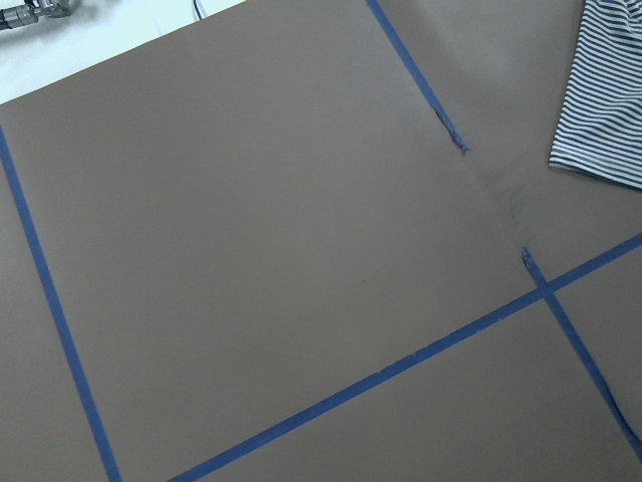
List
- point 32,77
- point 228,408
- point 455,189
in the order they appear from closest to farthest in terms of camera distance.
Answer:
point 228,408 → point 455,189 → point 32,77

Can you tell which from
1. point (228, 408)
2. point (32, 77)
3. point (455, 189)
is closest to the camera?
point (228, 408)

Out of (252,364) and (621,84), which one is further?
(621,84)

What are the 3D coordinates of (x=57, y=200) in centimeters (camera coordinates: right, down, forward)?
(-25.2, -4.1, 44.4)

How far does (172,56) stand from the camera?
0.480m

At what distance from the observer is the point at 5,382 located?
15.97 inches

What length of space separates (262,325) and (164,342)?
0.088m

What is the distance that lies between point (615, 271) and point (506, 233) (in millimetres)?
103

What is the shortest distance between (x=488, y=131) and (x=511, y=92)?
0.050 meters

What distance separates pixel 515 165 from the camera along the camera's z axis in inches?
17.68

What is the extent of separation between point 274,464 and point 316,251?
0.607 feet

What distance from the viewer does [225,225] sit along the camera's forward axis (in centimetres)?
43.7

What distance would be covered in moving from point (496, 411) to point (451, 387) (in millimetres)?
41

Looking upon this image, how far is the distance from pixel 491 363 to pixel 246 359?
0.214m

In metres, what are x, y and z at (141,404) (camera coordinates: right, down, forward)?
(-0.154, 0.138, 0.401)

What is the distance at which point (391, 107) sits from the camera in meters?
0.464

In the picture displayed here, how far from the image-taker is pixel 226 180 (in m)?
0.448

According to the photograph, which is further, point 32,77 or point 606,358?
point 32,77

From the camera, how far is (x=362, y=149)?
1.491 ft

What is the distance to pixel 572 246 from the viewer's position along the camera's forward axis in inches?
16.93

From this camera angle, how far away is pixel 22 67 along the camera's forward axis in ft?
1.937

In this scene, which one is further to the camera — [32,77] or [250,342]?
[32,77]

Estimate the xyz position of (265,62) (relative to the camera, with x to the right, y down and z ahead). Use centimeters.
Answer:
(-5.8, -18.5, 47.7)
